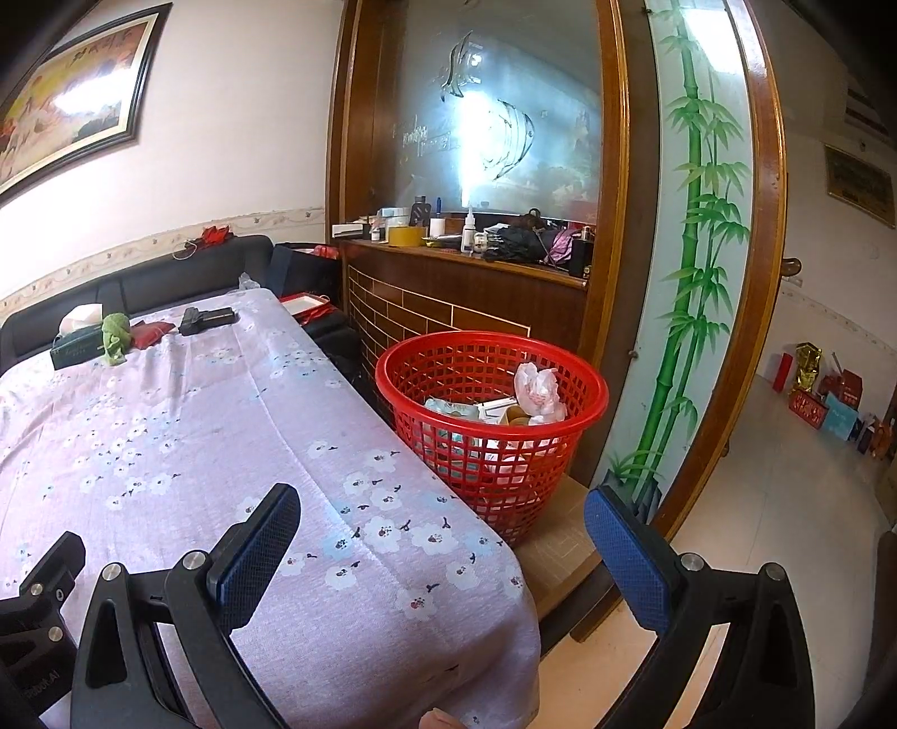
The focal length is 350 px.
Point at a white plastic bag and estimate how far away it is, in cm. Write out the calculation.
Location: (533, 388)
Opposite edges: (517, 399), (557, 387)
Apparent span = sqrt((557 - 517)^2 + (399 - 387)^2) = 42 px
Real span ≈ 4.2 cm
Distance from the camera = focal length * real span / apparent span = 350 * 4.2 / 42 = 35.0 cm
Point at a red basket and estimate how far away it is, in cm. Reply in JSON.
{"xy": [505, 471], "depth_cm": 25.9}
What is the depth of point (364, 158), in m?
1.25
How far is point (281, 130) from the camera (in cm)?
134.6
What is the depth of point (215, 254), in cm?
131.2
